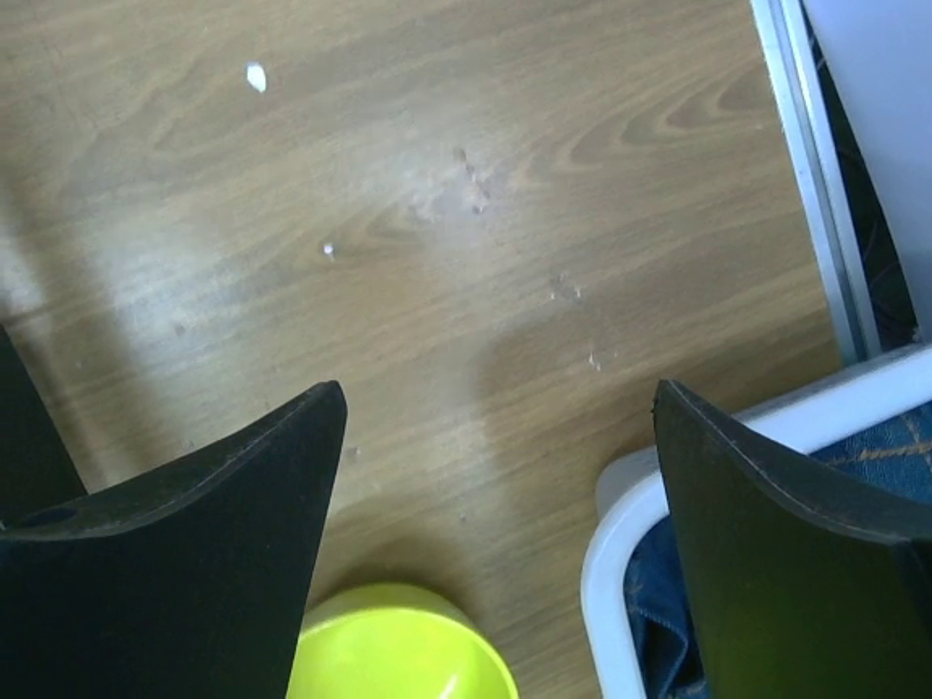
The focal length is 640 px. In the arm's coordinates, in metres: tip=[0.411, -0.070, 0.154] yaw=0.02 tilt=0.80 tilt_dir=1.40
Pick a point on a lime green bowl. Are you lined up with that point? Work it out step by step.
Lime green bowl: pixel (382, 641)
Going straight down, the gripper lands at: (448, 332)
Error right in the picture ≈ -0.034 m
Error up in the picture ≈ -0.139 m
Picture right, in the arm's axes = (cos(yaw), sin(yaw)) = (cos(0.02), sin(0.02)) = (1.000, 0.020)
Picture up, in the arm's axes = (-sin(yaw), cos(yaw)) = (-0.020, 1.000)
Move = error right × picture right + error up × picture up = -0.034 × (1.000, 0.020) + (-0.139) × (-0.020, 1.000) = (-0.031, -0.140) m
New position = tip + move = (0.411, -0.070) + (-0.031, -0.140) = (0.380, -0.210) m
Length of the move = √((-0.031)² + (-0.140)²) = 0.143 m
Lined up (within 0.02 m)? 0.143 ≥ 0.02, so no
